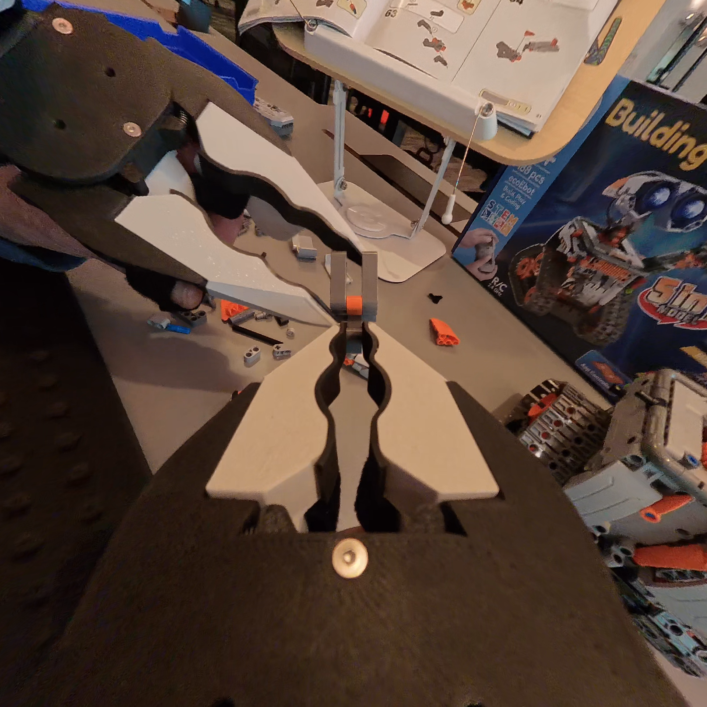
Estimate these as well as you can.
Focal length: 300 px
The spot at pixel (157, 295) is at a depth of 15 cm.
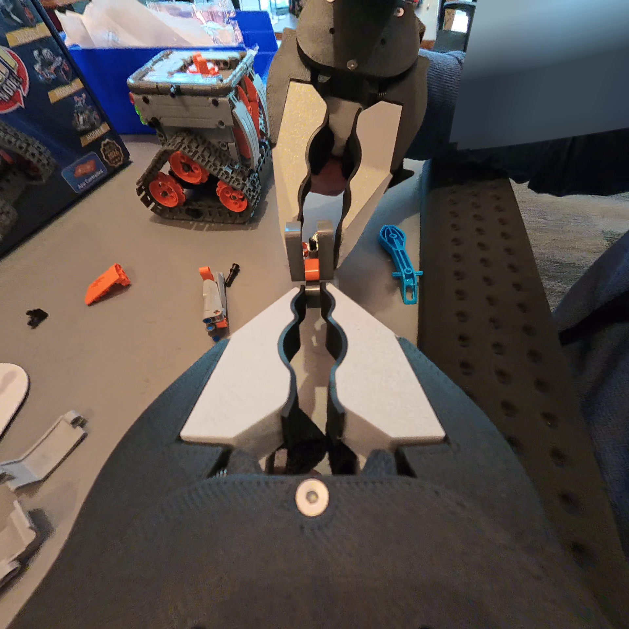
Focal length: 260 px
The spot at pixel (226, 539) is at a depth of 4 cm.
